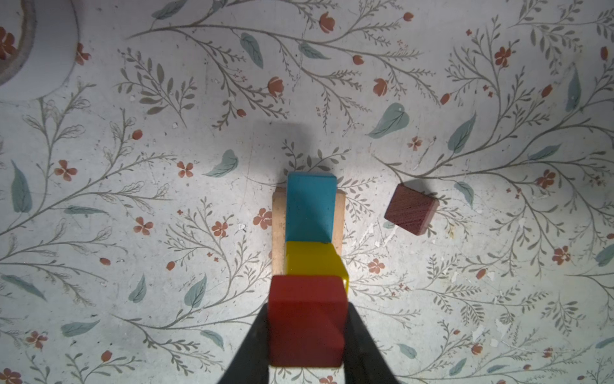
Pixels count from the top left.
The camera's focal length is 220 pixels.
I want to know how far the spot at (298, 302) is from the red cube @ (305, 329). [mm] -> roughly 11 mm
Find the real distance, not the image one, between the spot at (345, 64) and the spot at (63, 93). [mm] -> Roughly 194 mm in a straight line.
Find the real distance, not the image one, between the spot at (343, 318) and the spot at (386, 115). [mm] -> Approximately 139 mm.
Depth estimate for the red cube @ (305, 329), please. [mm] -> 82 mm or so.
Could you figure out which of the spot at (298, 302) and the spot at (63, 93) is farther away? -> Farther: the spot at (63, 93)
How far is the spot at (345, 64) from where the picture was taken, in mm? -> It's 157 mm away.
